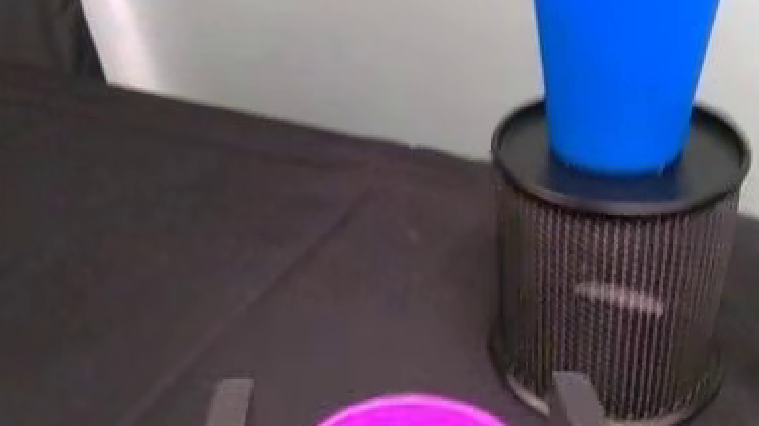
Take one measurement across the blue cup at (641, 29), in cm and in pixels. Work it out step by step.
Actual span ≈ 5.0 cm
Endpoints: (538, 29), (711, 29)
Span in the image = 711 - 538 = 173 px
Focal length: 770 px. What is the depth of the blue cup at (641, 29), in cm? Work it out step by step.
Depth = focal length × actual span / span in the image = 770 × 5.0 / 173 = 22.3 cm
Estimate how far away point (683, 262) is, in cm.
23.9
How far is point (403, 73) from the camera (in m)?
0.824
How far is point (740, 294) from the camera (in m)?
0.330
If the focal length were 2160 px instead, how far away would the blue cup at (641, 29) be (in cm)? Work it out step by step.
Depth = focal length × actual span / span in the image = 2160 × 5.0 / 173 = 62.4 cm
